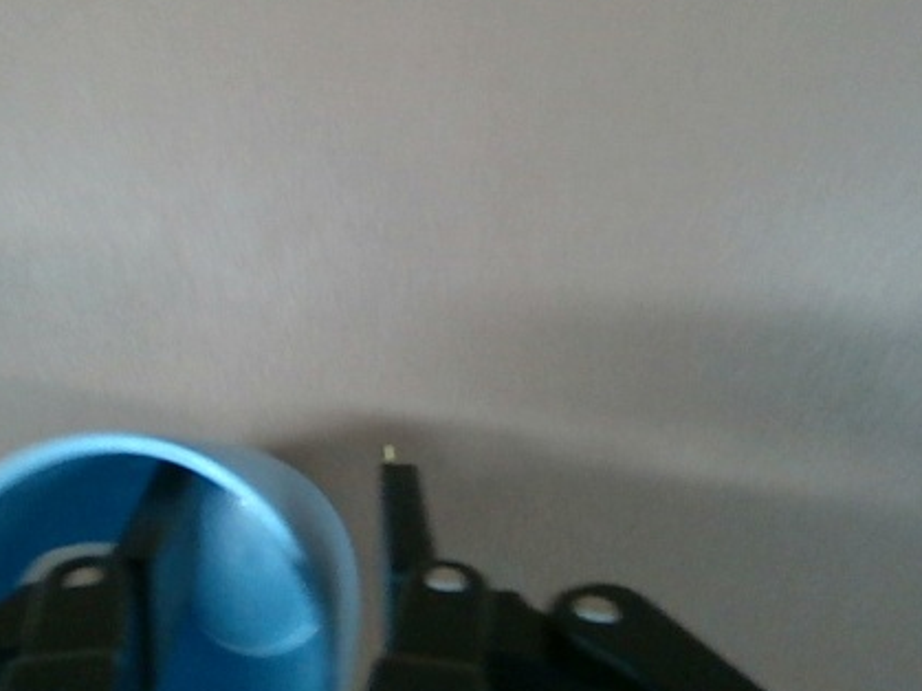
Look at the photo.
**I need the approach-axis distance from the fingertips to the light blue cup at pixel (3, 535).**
Around 1.6 cm.

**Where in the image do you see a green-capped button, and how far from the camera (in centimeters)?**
Not in frame.

